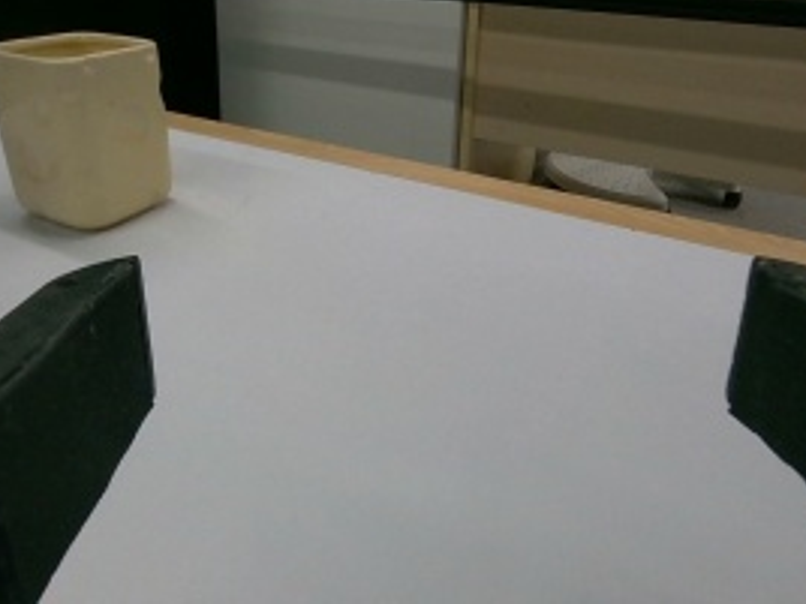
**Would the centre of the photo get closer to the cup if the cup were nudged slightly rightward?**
yes

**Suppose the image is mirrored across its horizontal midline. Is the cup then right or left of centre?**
left

